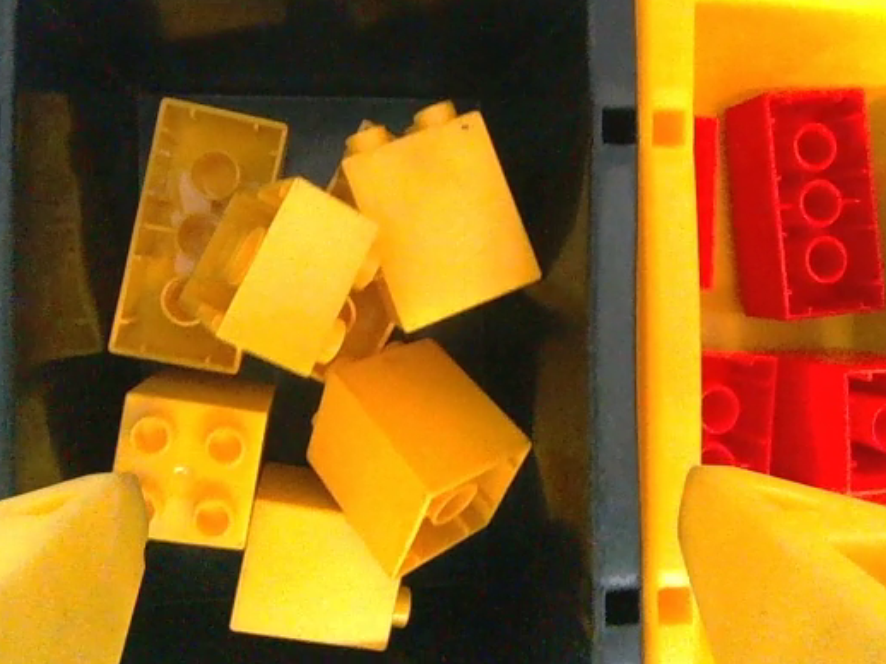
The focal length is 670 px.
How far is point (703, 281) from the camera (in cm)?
18.4
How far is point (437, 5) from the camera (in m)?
0.13
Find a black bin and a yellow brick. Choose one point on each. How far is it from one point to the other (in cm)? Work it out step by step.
Black bin: pixel (320, 33), depth ≈ 14.3 cm
Yellow brick: pixel (192, 433), depth ≈ 15.0 cm
Offset across the image ≈ 9.2 cm
Depth offset = 15.0 − 14.3 = 0.7 cm
Total distance = √(offset across the image² + depth offset²) = √(9.2² + 0.7²) = 9.2 cm
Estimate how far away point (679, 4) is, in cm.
12.7
